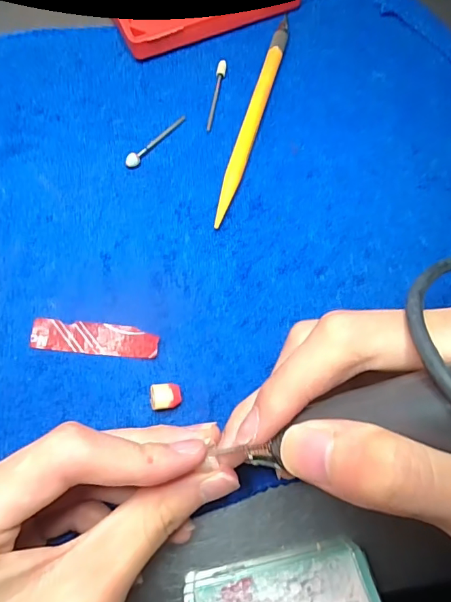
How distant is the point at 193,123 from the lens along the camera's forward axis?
0.246 metres

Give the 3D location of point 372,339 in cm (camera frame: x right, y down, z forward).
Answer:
(4.3, 1.1, 13.4)

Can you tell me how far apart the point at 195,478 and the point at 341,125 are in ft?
0.644

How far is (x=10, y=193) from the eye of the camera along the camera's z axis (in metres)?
0.232

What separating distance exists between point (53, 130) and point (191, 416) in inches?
6.62

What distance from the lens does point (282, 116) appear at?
0.815 feet

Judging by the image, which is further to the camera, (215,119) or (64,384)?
(215,119)

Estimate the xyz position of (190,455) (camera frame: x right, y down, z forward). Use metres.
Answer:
(-0.012, 0.051, 0.151)

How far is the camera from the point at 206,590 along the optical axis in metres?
0.179

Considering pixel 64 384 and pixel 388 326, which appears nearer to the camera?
pixel 388 326

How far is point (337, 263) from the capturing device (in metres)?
0.224

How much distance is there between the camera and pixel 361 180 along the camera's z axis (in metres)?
0.238

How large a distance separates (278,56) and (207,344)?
0.168m

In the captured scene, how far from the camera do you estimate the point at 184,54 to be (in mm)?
261

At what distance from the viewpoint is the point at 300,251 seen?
225 millimetres

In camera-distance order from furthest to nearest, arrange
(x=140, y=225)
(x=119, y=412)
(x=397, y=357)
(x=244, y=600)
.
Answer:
(x=140, y=225), (x=119, y=412), (x=244, y=600), (x=397, y=357)

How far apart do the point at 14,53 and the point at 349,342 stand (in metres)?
0.253

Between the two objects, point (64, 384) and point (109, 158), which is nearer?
point (64, 384)

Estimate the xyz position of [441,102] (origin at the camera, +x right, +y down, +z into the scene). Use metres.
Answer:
(0.121, -0.111, 0.253)

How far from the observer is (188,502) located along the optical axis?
6.26 inches

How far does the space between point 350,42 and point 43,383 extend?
251 mm

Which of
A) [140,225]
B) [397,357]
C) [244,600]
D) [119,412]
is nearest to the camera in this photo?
[397,357]

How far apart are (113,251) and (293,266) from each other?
89mm
